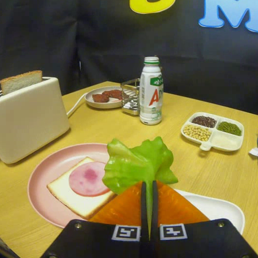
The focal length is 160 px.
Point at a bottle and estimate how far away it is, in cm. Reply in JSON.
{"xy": [151, 92], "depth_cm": 39.9}
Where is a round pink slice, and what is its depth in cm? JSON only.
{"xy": [88, 179], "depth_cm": 22.3}
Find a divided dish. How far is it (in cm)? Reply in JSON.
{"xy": [213, 132], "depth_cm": 37.8}
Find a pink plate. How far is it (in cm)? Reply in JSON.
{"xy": [49, 170], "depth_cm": 24.7}
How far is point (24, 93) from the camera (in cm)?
25.3
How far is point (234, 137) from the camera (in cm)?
35.1
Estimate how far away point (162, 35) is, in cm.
66.3
